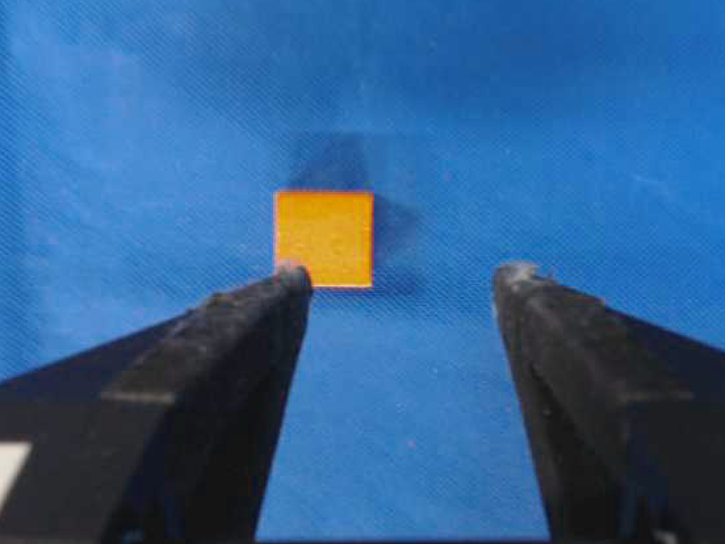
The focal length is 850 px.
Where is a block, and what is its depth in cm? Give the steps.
Location: (325, 227)
Edges: (276, 239), (372, 239)
Apparent span = 372 - 276 = 96 px
Real span: about 2.5 cm
Depth = focal length * real span / apparent span = 850 * 2.5 / 96 = 22.1 cm
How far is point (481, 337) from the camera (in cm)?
25.3
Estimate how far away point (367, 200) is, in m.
0.220
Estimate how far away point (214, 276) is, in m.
0.250
